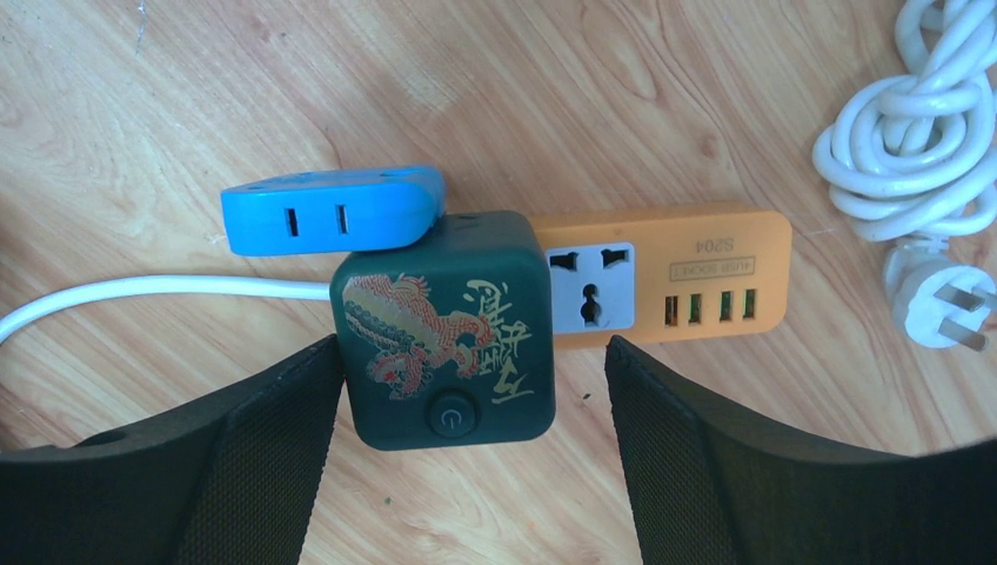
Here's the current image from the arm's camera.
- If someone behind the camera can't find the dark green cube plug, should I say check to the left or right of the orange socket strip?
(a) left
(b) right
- (a) left
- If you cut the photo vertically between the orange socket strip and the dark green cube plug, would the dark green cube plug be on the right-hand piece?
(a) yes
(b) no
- (b) no
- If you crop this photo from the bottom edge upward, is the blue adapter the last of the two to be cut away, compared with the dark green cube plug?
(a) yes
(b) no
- (a) yes
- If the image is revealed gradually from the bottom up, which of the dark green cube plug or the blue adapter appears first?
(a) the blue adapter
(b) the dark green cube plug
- (b) the dark green cube plug
